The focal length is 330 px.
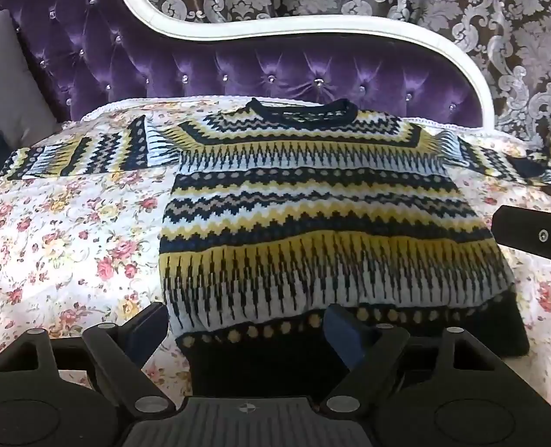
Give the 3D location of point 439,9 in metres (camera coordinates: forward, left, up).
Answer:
(0.492, -0.347, 0.438)

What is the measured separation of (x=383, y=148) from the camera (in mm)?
486

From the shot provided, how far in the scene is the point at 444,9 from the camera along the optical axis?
489mm

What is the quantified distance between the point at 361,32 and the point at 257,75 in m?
0.234

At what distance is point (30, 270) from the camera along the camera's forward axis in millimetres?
298

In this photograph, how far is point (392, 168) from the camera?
43.9 cm

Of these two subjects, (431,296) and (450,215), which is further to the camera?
(450,215)

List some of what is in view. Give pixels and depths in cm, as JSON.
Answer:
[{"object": "floral quilt", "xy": [46, 249], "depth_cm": 31.4}, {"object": "purple tufted chaise", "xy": [250, 71], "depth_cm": 61.5}]

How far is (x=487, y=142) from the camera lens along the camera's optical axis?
558 mm

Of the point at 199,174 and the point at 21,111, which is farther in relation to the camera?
the point at 21,111

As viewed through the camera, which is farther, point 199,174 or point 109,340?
point 199,174

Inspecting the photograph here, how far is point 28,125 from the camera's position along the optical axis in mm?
491

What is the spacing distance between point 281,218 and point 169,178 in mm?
176

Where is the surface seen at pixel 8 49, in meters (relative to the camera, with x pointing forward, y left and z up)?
(0.420, 0.536, 0.372)

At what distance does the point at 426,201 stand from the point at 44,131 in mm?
719

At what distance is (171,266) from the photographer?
29.7cm

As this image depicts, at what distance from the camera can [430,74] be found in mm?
549

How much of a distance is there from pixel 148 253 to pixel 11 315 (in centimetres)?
18.4
